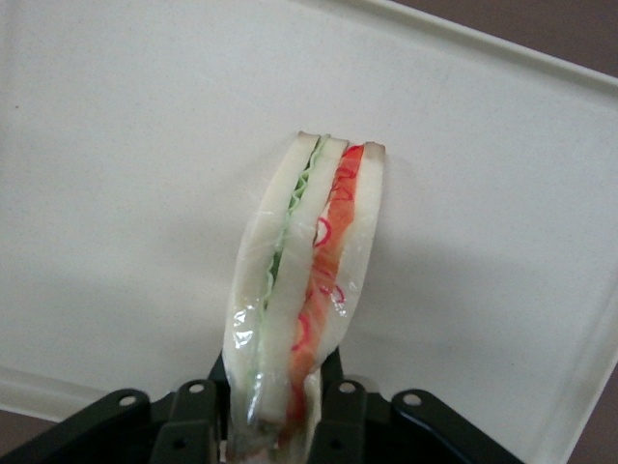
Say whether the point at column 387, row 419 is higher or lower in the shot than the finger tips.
Lower.
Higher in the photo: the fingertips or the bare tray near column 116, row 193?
The bare tray near column 116, row 193.
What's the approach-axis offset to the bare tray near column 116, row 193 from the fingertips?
2.0 in.
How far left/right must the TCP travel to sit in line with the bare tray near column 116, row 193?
Left by 3.7 in.
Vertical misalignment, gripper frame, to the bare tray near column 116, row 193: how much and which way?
Up by 2.7 in.
